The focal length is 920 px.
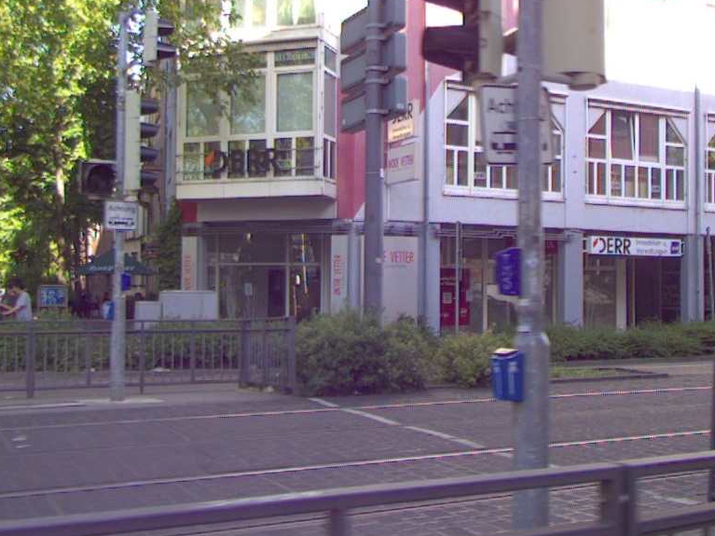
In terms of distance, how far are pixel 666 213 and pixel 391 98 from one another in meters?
15.4

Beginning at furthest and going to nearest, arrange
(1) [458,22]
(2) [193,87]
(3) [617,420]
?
(2) [193,87], (3) [617,420], (1) [458,22]

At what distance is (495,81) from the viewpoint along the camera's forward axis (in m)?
4.00

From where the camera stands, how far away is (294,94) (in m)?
20.5

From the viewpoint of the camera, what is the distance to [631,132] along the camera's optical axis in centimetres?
2483

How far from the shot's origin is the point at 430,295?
71.6ft

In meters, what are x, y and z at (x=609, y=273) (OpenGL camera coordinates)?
(7.79, -0.16, -28.22)

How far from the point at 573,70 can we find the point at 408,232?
17562mm

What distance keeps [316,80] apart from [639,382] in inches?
407

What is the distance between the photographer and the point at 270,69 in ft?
67.3

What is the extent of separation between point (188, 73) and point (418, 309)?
7.53 m

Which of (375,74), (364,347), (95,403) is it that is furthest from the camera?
(375,74)

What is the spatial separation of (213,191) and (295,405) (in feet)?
37.7

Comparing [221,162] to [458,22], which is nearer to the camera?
[458,22]

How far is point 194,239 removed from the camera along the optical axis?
2226 cm

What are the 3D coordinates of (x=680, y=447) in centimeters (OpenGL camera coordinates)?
(272, -146, -768)

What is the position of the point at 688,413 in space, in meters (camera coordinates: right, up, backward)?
(3.53, -1.49, -9.71)

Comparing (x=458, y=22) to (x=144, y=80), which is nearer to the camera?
(x=458, y=22)

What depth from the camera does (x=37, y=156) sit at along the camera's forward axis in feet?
119

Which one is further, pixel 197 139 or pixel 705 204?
pixel 705 204

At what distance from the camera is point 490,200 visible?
893 inches

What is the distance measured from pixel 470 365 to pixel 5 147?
31438 mm

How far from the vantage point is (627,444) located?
25.8ft
